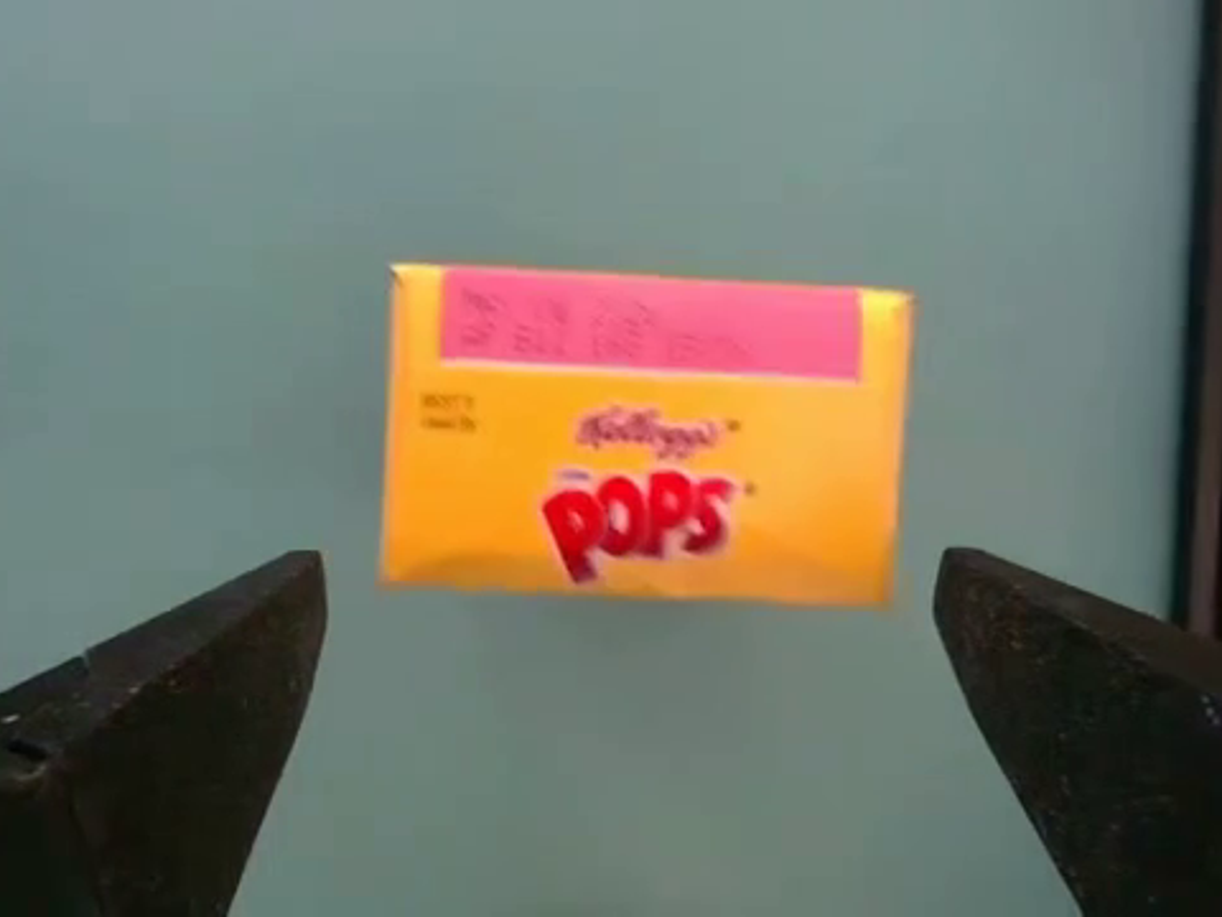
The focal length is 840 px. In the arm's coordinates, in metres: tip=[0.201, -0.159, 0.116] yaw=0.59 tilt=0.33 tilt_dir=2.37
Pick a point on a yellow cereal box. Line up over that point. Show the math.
Yellow cereal box: at (642, 434)
Going straight down, the gripper lands at: (656, 595)
Error right in the picture ~ -0.002 m
Error up in the picture ~ 0.022 m
Picture right, in the arm's axes = (cos(yaw), sin(yaw)) = (cos(0.59), sin(0.59)) = (0.831, 0.556)
Picture up, in the arm's axes = (-sin(yaw), cos(yaw)) = (-0.556, 0.831)
Move = error right * picture right + error up * picture up = -0.002 * (0.831, 0.556) + 0.022 * (-0.556, 0.831) = (-0.014, 0.017) m
Goal = tip + move = (0.201, -0.159) + (-0.014, 0.017) = (0.187, -0.142) m
Distance to move = sqrt((-0.014)**2 + 0.017**2) = 0.022 m
Lined up already (within 0.02 m)? 0.022 >= 0.02, so no
